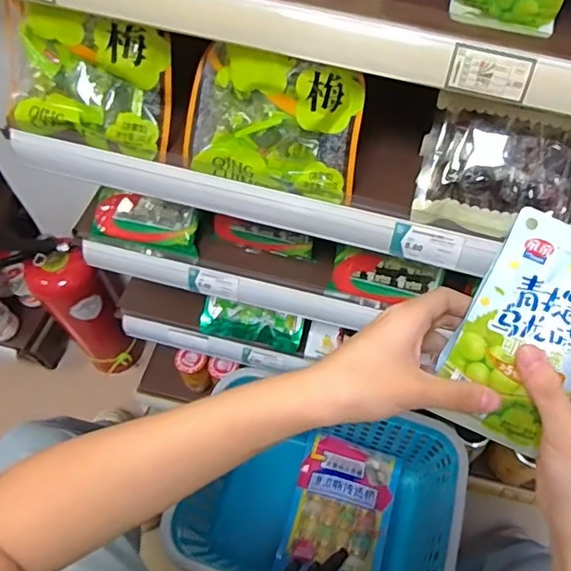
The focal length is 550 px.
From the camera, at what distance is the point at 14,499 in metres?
0.361

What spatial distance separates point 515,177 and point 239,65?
280 mm

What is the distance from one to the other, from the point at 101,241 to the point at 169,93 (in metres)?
0.278

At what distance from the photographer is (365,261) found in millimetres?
682

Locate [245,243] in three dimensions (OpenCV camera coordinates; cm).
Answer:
(-5.0, -5.9, 75.7)

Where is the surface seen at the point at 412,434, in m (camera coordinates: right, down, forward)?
(0.205, 0.232, 0.861)

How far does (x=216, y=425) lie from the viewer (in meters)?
0.350

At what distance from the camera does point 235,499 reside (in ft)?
3.111

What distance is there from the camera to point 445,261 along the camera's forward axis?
0.541 meters

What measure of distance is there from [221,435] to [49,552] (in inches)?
5.08

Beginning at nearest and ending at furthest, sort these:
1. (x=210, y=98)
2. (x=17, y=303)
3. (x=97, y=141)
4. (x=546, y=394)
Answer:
1. (x=546, y=394)
2. (x=210, y=98)
3. (x=97, y=141)
4. (x=17, y=303)

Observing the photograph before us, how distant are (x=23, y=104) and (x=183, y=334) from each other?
0.446 meters

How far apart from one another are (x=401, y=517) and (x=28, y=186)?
88.4 centimetres

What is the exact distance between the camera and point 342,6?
17.63 inches

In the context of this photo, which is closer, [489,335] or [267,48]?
[489,335]

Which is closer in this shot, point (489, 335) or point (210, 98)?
point (489, 335)

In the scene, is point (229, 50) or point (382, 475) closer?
point (229, 50)

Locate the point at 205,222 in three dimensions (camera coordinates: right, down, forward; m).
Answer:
(-0.103, -0.086, 0.749)

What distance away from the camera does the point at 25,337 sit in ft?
3.973

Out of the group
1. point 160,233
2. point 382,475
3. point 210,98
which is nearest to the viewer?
point 210,98

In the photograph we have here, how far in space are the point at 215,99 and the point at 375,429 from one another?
1.918ft

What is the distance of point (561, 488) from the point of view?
31.8cm

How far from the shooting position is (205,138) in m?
0.548
